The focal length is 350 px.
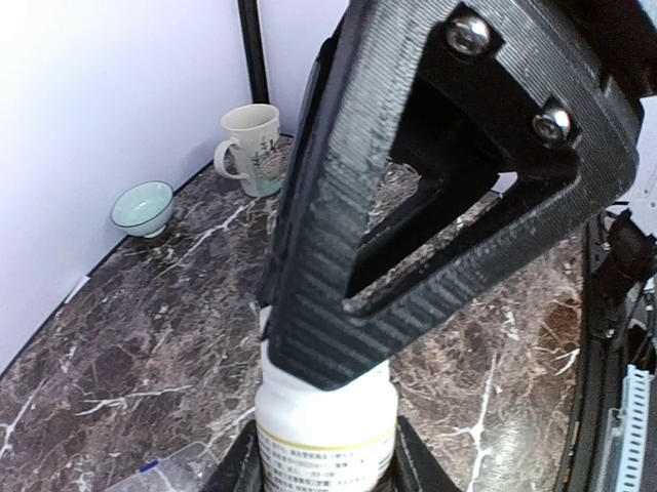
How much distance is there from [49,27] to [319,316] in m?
0.550

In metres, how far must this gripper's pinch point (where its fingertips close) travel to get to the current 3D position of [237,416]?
0.302

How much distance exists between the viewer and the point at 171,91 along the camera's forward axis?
1.842ft

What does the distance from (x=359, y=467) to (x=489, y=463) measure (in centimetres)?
33.2

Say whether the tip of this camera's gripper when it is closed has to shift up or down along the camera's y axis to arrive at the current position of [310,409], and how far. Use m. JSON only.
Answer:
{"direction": "up", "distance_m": 0.022}

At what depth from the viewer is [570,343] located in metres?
0.369

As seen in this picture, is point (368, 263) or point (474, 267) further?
point (368, 263)

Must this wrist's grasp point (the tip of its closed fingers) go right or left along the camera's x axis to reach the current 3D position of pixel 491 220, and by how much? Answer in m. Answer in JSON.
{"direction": "right", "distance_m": 0.028}

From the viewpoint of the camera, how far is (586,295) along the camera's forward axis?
0.413 m

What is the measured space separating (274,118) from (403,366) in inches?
15.50

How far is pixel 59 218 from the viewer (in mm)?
443

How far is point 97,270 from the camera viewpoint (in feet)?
1.710

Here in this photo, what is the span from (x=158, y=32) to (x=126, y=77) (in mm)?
101

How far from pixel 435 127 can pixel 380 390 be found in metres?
0.073

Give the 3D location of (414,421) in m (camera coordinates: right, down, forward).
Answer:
(0.099, 0.185, 0.333)

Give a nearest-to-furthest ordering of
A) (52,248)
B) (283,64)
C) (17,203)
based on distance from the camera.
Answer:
(17,203) → (52,248) → (283,64)

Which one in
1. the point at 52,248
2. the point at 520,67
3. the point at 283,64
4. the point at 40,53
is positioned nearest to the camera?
the point at 520,67

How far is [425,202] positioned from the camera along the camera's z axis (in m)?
0.098

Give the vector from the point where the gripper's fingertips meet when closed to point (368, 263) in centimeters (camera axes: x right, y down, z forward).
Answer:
(1.1, -5.0, 0.3)

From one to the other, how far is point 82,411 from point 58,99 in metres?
0.428

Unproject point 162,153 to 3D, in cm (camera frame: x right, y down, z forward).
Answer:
(-29.3, -17.5, 59.5)

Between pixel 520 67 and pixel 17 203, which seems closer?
pixel 520 67

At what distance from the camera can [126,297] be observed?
464 millimetres

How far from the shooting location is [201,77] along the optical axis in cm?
61.0

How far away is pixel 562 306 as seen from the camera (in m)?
0.408

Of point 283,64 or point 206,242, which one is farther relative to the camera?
point 283,64

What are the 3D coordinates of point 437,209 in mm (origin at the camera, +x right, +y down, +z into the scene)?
(34, -11, 97)
